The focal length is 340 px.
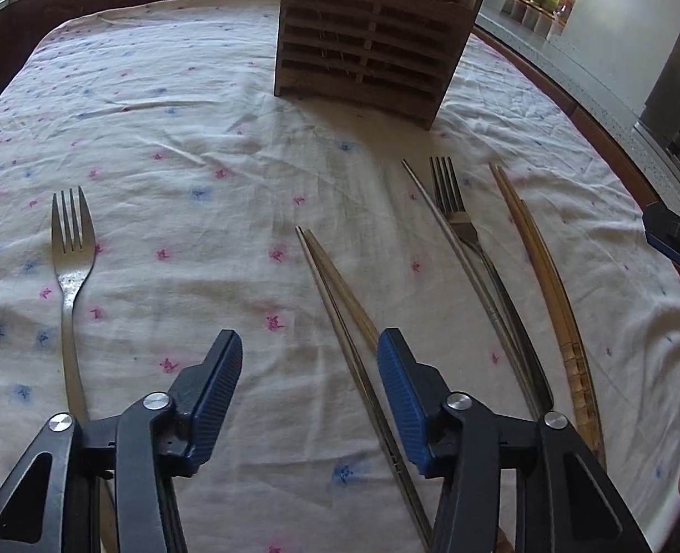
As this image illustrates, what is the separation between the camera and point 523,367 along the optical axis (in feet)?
0.546

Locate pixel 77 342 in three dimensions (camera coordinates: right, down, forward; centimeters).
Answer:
(-11.6, 3.3, 11.9)

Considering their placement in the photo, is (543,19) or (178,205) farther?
(543,19)

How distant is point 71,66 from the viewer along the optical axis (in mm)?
242

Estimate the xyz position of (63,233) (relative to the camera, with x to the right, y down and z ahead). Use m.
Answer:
(-0.150, -0.021, 0.141)

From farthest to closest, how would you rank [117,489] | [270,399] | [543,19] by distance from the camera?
1. [543,19]
2. [270,399]
3. [117,489]

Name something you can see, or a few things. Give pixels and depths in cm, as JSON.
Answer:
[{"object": "cloth-covered counter", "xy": [169, 118], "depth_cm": 21.1}, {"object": "fork", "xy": [71, 262], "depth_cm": 13.8}, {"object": "wooden holder", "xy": [368, 44], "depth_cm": 21.7}]

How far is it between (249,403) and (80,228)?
13.0cm

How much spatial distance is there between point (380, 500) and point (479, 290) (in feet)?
0.410

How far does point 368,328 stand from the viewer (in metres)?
0.160

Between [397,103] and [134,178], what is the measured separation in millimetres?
213

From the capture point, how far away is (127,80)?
0.769ft

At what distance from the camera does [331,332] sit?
0.508 feet

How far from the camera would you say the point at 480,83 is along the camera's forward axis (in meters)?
0.386

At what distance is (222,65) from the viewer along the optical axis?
272 millimetres

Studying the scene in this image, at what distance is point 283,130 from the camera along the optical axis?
22.7 centimetres

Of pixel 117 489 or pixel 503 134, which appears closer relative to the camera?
pixel 117 489

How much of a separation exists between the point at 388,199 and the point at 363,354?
103 mm
